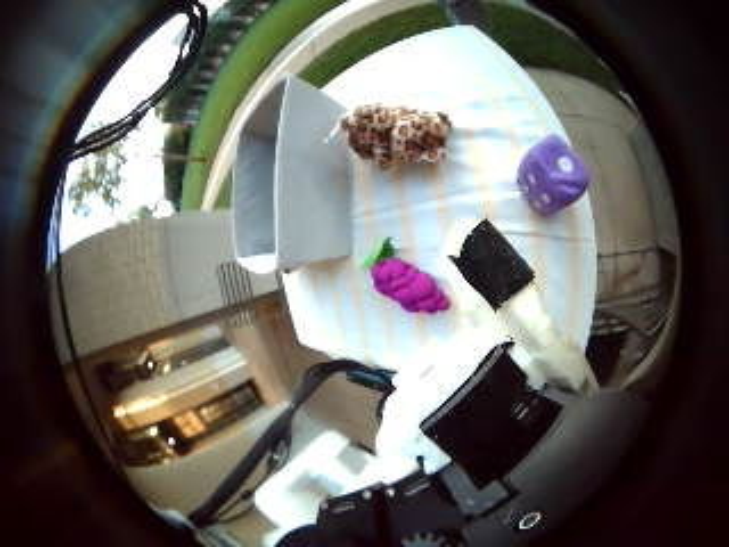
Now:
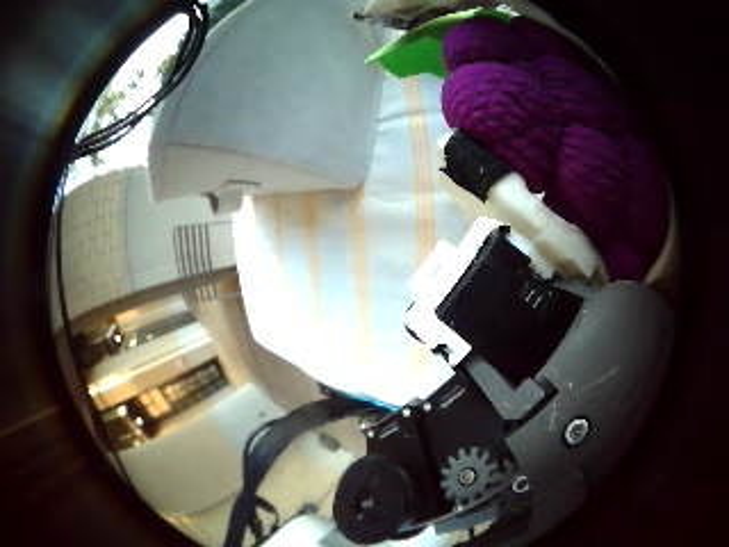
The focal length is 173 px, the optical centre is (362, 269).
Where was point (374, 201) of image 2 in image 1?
[357, 260]
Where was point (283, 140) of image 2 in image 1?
[316, 253]
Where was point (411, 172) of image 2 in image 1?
[370, 245]
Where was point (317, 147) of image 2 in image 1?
[328, 249]
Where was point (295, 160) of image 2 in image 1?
[321, 258]
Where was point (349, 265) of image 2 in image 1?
[351, 290]
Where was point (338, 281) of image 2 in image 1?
[347, 298]
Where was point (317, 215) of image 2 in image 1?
[333, 266]
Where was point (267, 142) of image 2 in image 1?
[311, 256]
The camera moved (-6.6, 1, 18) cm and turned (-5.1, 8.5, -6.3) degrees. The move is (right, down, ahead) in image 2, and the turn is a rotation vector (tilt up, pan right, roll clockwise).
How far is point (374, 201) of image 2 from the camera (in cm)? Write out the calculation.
Match in image 1: (357, 260)
Lens distortion: small
With the camera's turn undone = (357, 260) rotated by (5.1, -8.5, 6.3) degrees = (333, 242)
Disparity in x = 333 - 374 = -41 px
Pixels from centre = 333 - 362 = -29 px
Depth = (focal length * move right - pixels from centre * move ahead) / disparity = (173 * (-6.6) - (-29) * 18) / (-41) = (-1141.8 - (-522)) / (-41) = -619.8 / (-41) = 15.1 cm
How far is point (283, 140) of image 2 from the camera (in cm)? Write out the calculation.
Match in image 1: (316, 253)
Lens distortion: too large to triangulate
Depth ~ 7.3 cm
